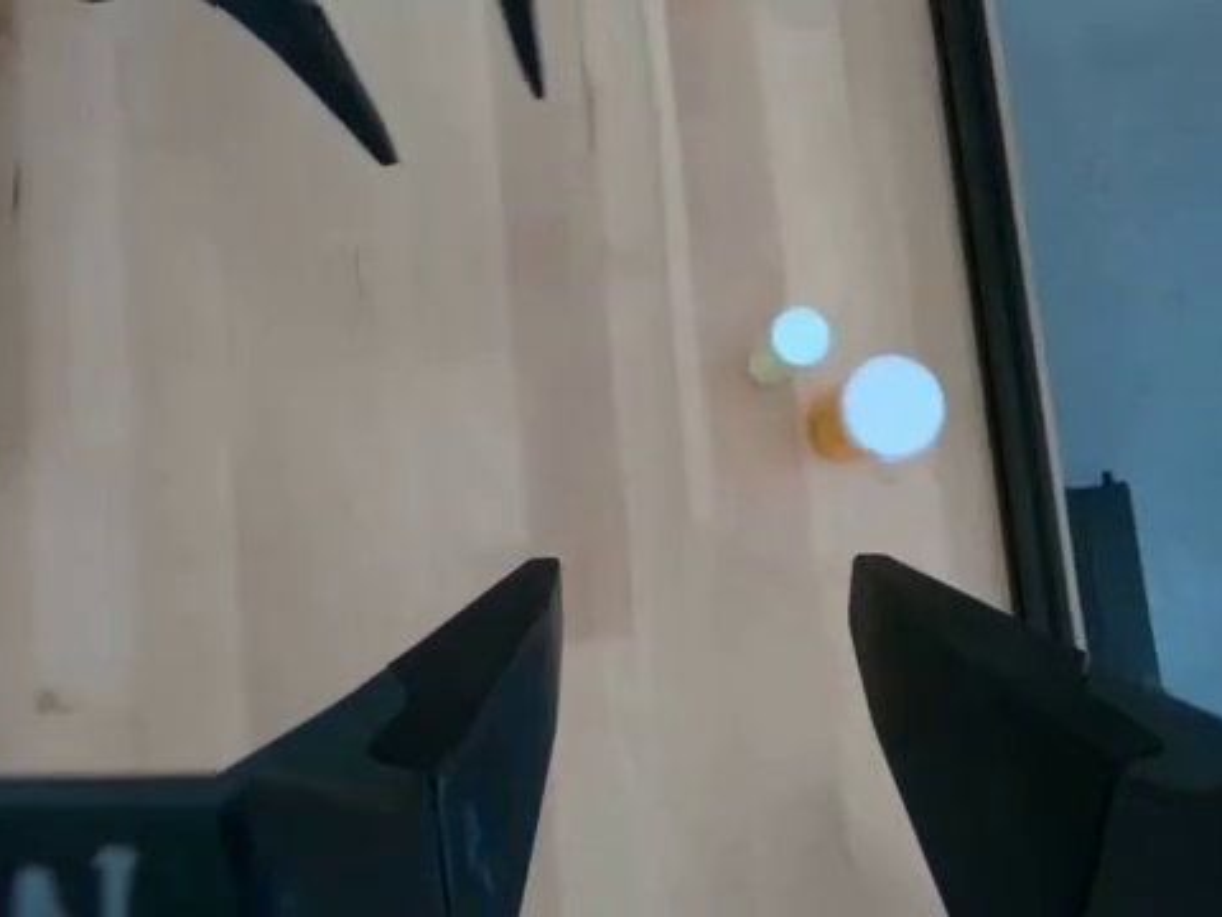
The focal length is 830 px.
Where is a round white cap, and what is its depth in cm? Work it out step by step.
Pixel: (892, 390)
Opposite edges: (893, 355), (893, 462)
Size in the image = 462 - 355 = 107 px
Real size ≈ 4.7 cm
Distance = focal length · real size / size in the image = 830 · 4.7 / 107 = 36.5 cm
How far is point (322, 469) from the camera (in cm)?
40.5
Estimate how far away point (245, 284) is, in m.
0.410
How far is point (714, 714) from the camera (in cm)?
41.0
